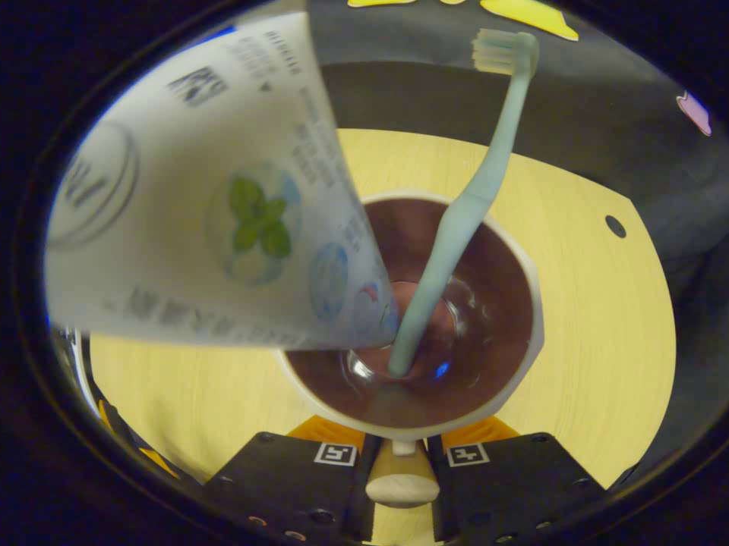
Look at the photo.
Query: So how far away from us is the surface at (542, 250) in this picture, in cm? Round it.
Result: 19 cm
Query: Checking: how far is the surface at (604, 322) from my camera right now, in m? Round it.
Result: 0.15 m
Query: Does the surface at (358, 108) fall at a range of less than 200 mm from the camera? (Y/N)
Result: N
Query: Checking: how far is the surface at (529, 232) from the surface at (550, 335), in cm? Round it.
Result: 12 cm
